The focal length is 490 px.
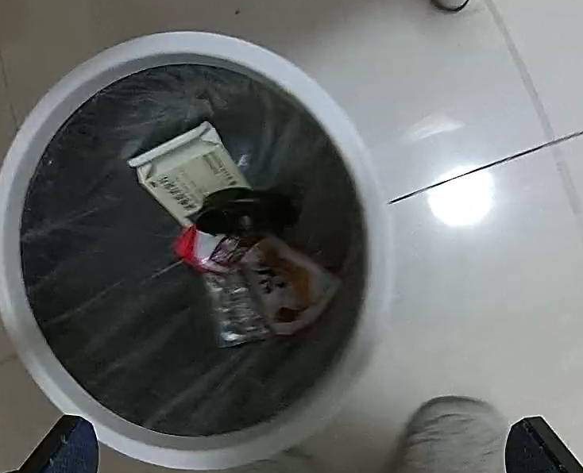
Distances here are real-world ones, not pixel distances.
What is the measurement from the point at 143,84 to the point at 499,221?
36.1cm

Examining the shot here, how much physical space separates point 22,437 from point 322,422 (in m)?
0.598

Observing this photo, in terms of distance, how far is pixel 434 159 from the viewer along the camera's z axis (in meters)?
0.476

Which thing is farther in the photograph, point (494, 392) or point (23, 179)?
point (494, 392)

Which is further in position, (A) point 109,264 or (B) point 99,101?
(A) point 109,264

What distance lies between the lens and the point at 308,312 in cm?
42.4

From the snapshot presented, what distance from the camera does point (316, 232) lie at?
417 millimetres

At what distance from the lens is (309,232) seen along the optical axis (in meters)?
0.425

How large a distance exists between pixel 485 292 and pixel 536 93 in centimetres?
21.8

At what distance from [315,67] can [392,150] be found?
12.0cm

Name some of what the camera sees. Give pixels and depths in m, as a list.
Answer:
- black cup lid (249, 210): 0.429 m
- round white bin (3, 234): 0.287 m
- red snack wrapper (189, 245): 0.459 m
- white carton (186, 174): 0.403 m

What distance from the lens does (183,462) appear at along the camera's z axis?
262 millimetres

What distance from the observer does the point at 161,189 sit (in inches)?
16.02

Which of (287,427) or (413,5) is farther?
(413,5)

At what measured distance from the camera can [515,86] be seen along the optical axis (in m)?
0.452

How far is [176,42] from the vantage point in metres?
0.240

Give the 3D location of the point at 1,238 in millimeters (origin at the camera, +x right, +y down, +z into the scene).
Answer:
(-195, -3, 286)

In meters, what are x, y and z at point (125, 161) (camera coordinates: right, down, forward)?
(-0.132, -0.061, 0.369)
